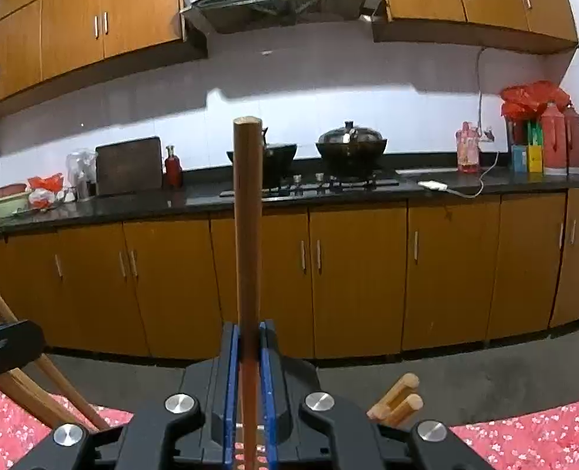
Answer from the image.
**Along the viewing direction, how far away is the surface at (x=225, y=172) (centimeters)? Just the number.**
187.6

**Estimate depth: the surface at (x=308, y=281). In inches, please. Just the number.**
55.8

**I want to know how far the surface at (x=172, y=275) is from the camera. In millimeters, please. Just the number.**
1437

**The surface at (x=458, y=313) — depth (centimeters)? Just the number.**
142.2

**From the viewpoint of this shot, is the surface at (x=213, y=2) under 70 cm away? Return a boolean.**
false

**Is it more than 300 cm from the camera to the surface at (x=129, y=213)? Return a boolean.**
false

